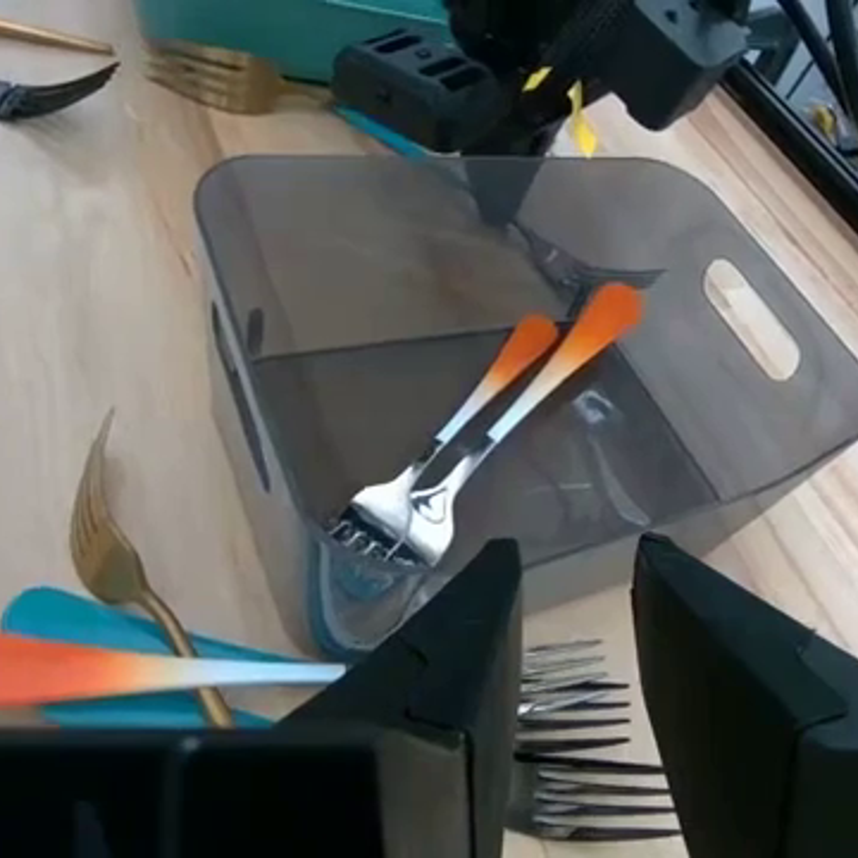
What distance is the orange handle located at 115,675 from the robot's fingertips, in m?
About 0.147 metres.
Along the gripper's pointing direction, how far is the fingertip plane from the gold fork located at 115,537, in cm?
It's 9.3 centimetres.
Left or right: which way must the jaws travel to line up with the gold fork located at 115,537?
Easy: left.
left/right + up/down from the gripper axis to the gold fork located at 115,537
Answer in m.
You'd move 0.120 metres to the left and 0.046 metres down.
